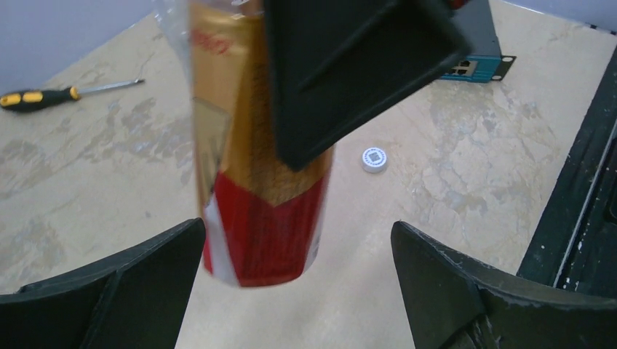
If a sheet slid horizontally across the camera's lens and covered the bottle at column 262, row 199 before the white cap at column 373, row 156, which side did it come in from, left or right?
=> left
Would shifting the gripper slightly leftward, as seen by the camera, bring it nearer to the white cap at column 373, row 156?
=> no
If the bottle at column 262, row 199 and the white cap at column 373, row 156 were lined up directly in front of the lens without changing how far each is from it, which would be at least partly hidden, the bottle at column 262, row 199 or the white cap at column 373, row 156?
=> the white cap
